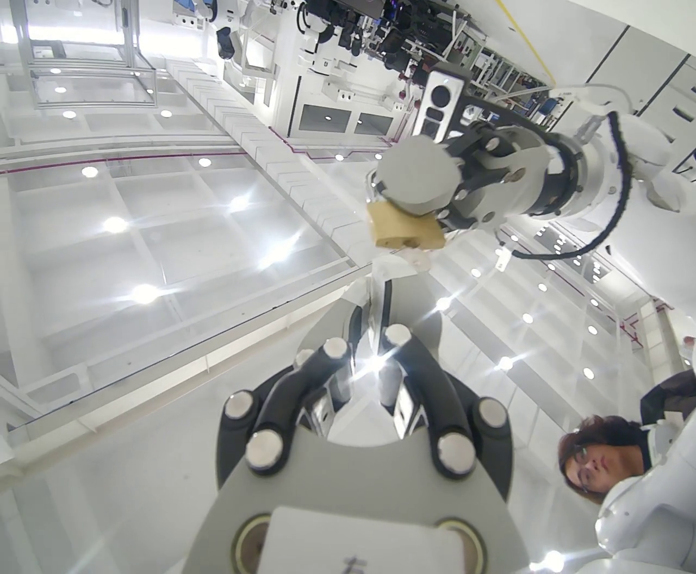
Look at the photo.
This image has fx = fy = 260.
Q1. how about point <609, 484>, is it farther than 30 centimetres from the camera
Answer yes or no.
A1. yes

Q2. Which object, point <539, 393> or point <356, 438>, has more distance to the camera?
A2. point <539, 393>

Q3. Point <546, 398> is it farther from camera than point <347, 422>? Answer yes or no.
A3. yes

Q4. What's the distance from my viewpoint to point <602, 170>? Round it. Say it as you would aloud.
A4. twenty-five centimetres

